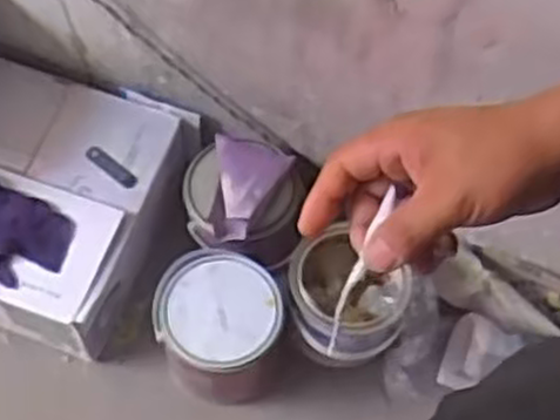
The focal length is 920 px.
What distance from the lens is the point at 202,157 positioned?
130.1 cm

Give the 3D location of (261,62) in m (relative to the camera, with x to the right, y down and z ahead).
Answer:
(-0.025, -0.194, 1.208)

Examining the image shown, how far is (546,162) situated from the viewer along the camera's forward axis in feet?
1.49

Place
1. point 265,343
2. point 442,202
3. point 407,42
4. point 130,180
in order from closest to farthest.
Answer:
point 442,202 → point 407,42 → point 265,343 → point 130,180

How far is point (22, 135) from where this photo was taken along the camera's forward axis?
51.84 inches

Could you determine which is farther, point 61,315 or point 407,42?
point 61,315

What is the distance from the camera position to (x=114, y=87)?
1379 millimetres

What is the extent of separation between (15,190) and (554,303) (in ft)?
2.65

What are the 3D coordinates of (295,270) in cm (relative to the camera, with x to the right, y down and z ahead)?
(2.0, 8.2, 124.1)

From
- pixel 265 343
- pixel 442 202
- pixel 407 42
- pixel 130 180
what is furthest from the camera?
pixel 130 180

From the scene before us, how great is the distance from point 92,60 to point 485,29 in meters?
0.62

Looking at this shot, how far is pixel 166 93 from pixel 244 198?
0.23 meters

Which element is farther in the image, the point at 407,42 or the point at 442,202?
the point at 407,42

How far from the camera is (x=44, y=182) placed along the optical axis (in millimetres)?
1278

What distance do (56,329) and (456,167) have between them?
94.3 centimetres

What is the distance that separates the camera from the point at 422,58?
1.06m

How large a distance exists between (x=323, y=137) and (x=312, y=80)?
132 mm

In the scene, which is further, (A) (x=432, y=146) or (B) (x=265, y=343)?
(B) (x=265, y=343)

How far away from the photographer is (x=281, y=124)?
1.32 meters

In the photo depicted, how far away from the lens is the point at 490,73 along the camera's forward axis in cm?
103.5

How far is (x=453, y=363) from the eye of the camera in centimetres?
134.3

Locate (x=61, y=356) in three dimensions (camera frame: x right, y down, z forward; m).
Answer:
(-0.320, 0.214, 1.336)

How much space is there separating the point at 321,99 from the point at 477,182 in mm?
790
